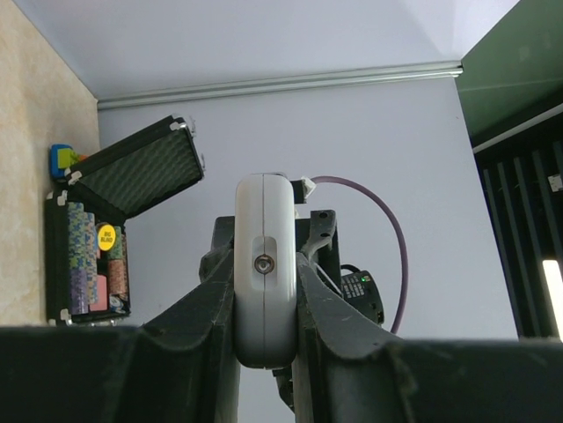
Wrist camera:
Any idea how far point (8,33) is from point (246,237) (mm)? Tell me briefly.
approx 625 mm

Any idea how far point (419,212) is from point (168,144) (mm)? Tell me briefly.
approx 641 mm

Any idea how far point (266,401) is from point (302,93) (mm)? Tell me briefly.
approx 749 mm

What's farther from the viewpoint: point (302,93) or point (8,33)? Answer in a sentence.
Point (302,93) sits farther back.

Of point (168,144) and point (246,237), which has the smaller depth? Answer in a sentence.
That would be point (246,237).

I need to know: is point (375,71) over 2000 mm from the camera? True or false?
false

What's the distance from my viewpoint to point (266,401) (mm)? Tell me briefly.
Estimated at 843 mm.

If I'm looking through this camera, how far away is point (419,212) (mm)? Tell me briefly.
Looks like 967 mm.

